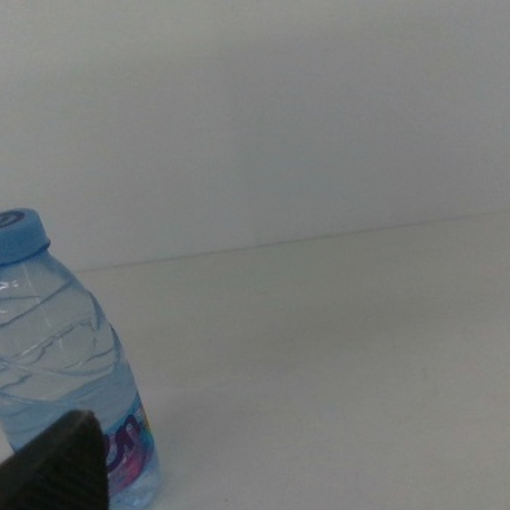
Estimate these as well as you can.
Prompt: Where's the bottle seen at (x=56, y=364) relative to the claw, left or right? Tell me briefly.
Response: Left, no doubt.

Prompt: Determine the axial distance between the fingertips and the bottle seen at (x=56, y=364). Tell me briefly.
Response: 18.0 centimeters or so.

